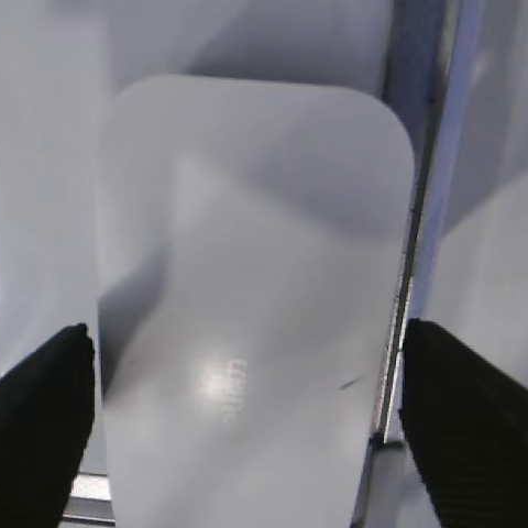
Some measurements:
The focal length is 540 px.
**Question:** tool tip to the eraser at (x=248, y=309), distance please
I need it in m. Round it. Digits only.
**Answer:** 0.02

